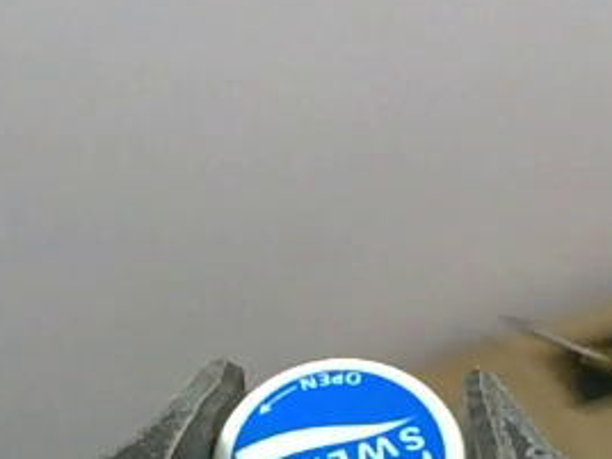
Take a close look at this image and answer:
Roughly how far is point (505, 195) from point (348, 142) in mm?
137

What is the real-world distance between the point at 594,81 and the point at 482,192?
118mm

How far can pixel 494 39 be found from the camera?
69.5cm

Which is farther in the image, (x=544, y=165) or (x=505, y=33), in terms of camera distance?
(x=544, y=165)

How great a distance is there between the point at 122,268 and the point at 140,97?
0.125 meters

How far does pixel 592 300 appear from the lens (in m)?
0.811

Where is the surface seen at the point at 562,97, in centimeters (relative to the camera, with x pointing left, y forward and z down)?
(-19.3, 72.7, -9.9)

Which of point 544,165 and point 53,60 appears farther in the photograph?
point 544,165

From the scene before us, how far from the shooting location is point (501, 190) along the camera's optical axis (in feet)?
2.456

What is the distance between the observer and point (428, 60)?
2.265 ft

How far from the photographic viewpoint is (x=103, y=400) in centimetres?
74.9

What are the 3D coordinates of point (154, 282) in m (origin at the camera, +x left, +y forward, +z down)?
(0.106, 0.716, 0.038)

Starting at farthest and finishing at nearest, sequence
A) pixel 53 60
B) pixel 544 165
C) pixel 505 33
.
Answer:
1. pixel 544 165
2. pixel 505 33
3. pixel 53 60

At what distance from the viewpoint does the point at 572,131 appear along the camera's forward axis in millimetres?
741

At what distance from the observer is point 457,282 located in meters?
0.775

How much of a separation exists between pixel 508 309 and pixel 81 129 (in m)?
0.365

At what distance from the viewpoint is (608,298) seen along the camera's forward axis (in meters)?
0.814

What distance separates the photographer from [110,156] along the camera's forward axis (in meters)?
0.670

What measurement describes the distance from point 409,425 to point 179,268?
2.001 feet

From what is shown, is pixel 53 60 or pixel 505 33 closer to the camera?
pixel 53 60

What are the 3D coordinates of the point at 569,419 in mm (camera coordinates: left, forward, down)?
(-186, 673, 133)

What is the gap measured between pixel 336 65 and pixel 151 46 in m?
0.123

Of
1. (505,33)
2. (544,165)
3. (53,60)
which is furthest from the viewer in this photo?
(544,165)
